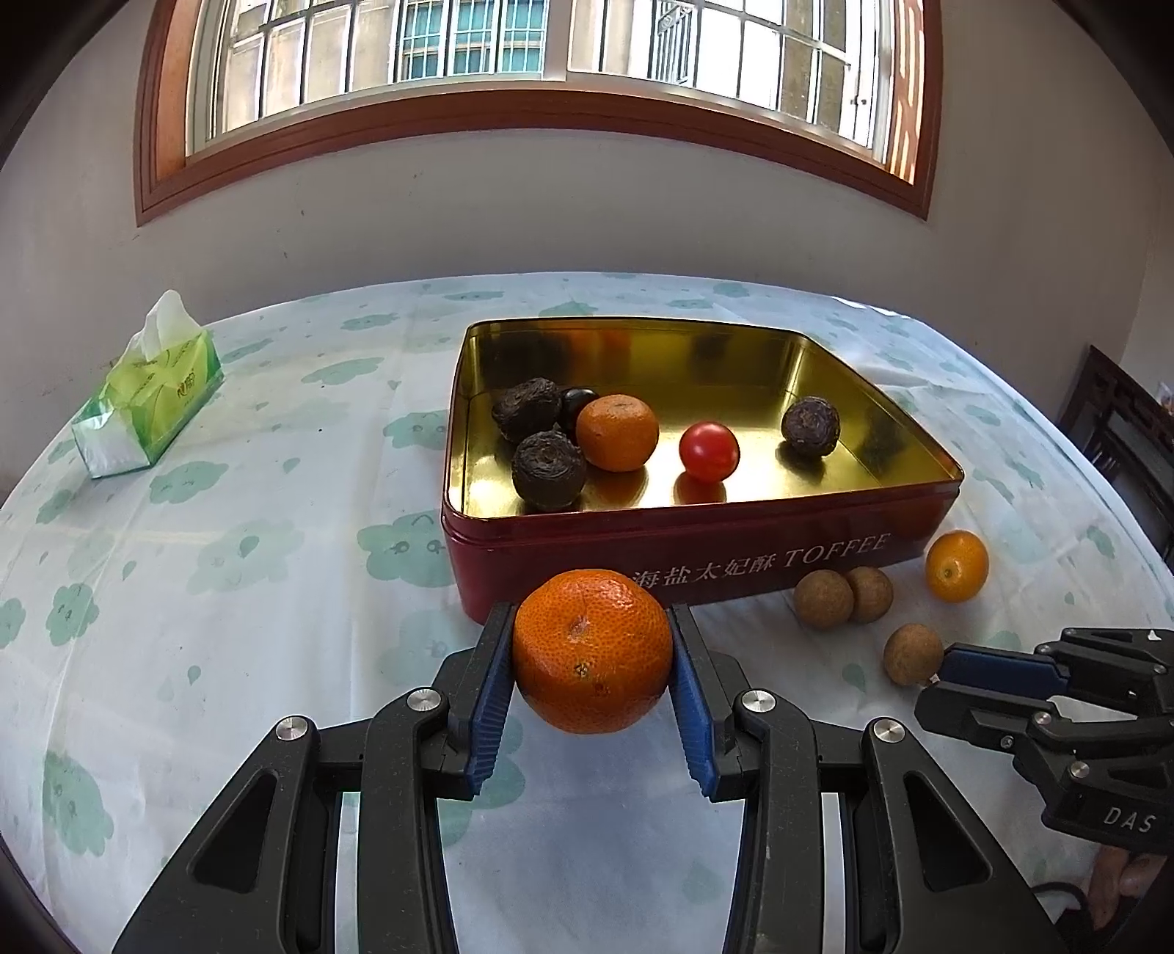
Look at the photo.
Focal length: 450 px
Operator: Locate the flowered tablecloth with one point.
Robot: (x=219, y=587)
Operator: Find the red toffee tin. Give the pixel, then the depth in mm.
Robot: (x=698, y=543), 142 mm
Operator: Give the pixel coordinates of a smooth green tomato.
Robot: There isn't a smooth green tomato in this view.
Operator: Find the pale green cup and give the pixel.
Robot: The camera can't see the pale green cup from here.
